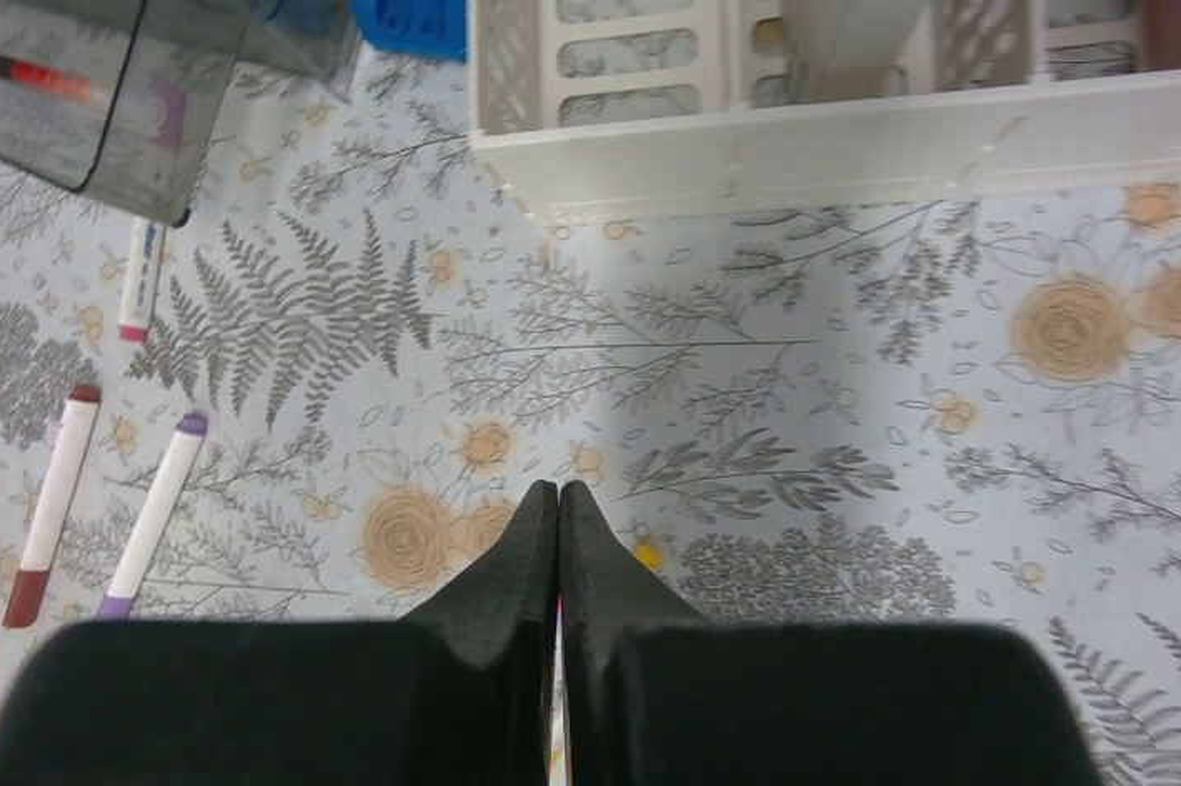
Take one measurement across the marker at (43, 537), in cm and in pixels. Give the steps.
Real span ≈ 12.3 cm
Opposite edges: (17, 626), (88, 386)
Span in pixels = √((88 − 17)² + (626 − 386)²) = 250 px
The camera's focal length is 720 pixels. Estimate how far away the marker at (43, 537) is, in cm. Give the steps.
Distance = focal length × real span / span in pixels = 720 × 12.3 / 250 = 35.4 cm
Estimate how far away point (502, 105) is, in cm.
25.4
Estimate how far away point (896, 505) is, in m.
0.281
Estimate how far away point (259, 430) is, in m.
0.334
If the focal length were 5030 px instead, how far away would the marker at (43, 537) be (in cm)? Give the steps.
Distance = focal length × real span / span in pixels = 5030 × 12.3 / 250 = 247.5 cm
